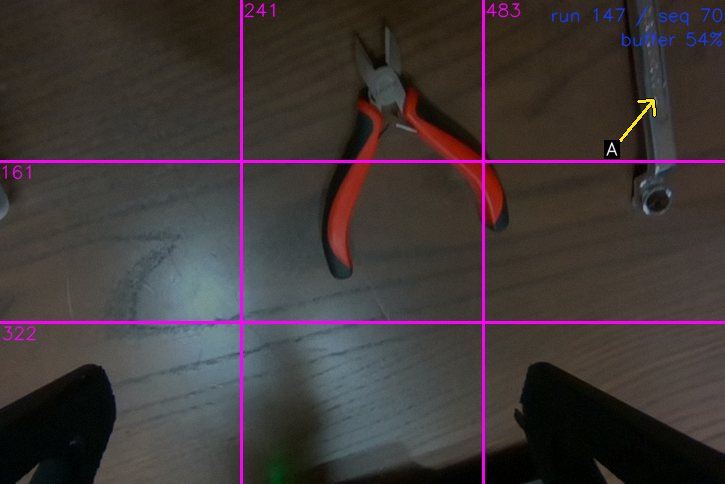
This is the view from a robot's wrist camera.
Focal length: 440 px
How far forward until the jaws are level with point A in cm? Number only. 12.8
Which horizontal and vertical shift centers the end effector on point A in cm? right by 15.1; up by 4.8
